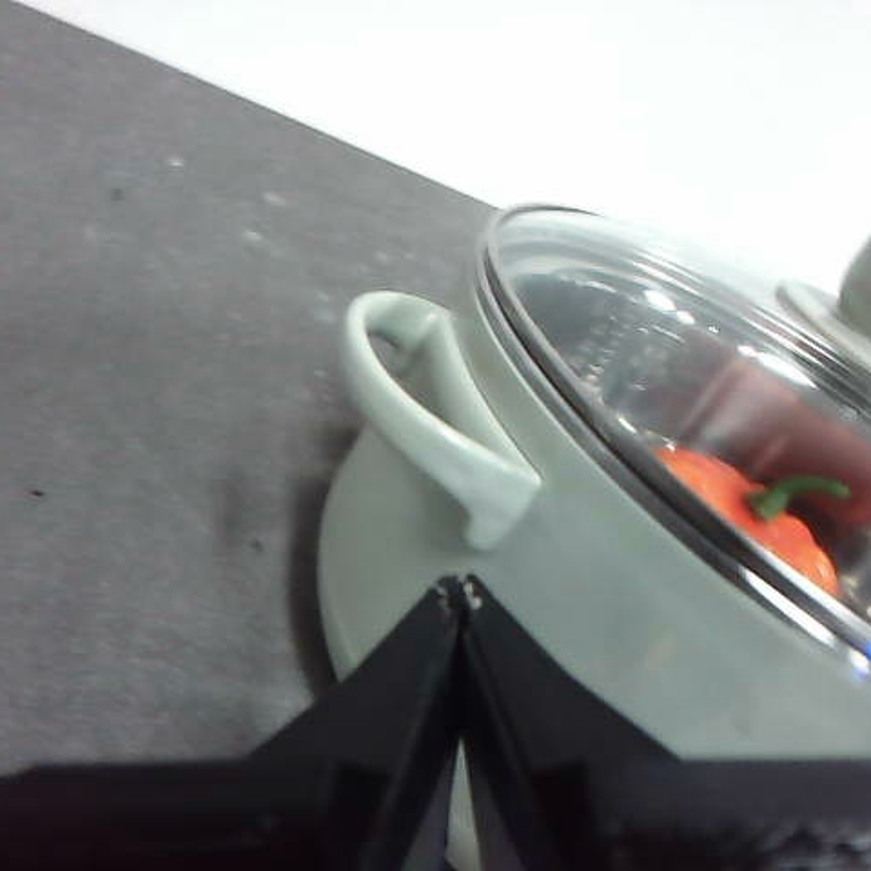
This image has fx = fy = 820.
<question>Side offset from my fingertips to the steamer at [590, 601] (mm)? Use a full sentence.</question>
<answer>The left/right gap between the gripper fingers and the steamer at [590, 601] measures 28 mm right.</answer>
<question>How far ahead, along the approach direction, is the steamer at [590, 601] from the gripper fingers (mm)? Use a full sentence.</question>
<answer>Counting only the direction the gripper points, the steamer at [590, 601] is ahead of the jaw tips by 49 mm.</answer>
